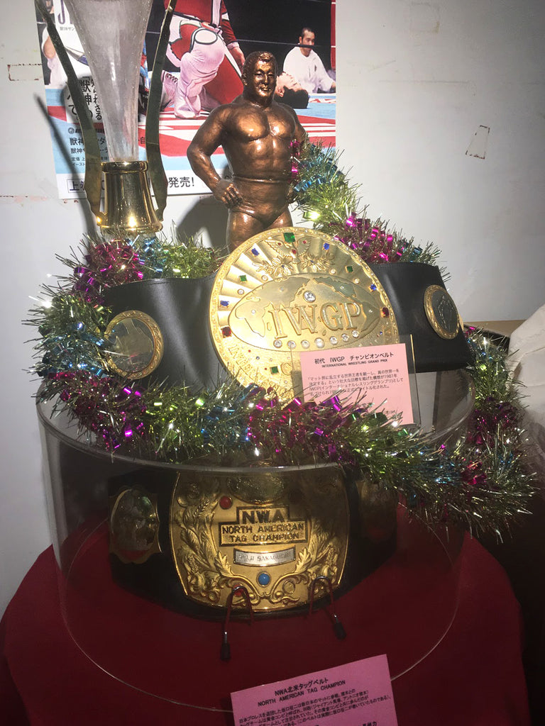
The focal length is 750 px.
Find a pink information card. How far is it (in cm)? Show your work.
Position in the image: (360, 377)
Opposite edges: (301, 367), (410, 386)
Span in pixels = √((410 - 301)² + (386 - 367)²) = 111 px
True span ≈ 14.3 cm
Depth = focal length × true span / span in pixels = 750 × 14.3 / 111 = 96.6 cm
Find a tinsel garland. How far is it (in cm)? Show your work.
Position in the image: (255, 410)
Opposite edges: (34, 308), (524, 457)
Span in pixels = √((524 - 34)² + (457 - 308)²) = 512 px
True span ≈ 63.6 cm
Depth = focal length × true span / span in pixels = 750 × 63.6 / 512 = 93.2 cm
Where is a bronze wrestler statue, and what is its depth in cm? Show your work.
Position in the image: (250, 153)
Opposite edges: (245, 239), (255, 53)
Span in pixels = √((255 - 245)² + (239 - 53)²) = 186 px
True span ≈ 28.6 cm
Depth = focal length × true span / span in pixels = 750 × 28.6 / 186 = 115.3 cm
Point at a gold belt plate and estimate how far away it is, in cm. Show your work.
Position in the image: (294, 305)
Opposite edges: (211, 329), (380, 283)
Span in pixels = √((380 - 211)² + (329 - 283)²) = 175 px
True span ≈ 24.3 cm
Depth = focal length × true span / span in pixels = 750 × 24.3 / 175 = 104.1 cm
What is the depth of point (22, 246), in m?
1.338
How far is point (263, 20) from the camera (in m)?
1.342
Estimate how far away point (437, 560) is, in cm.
115.1
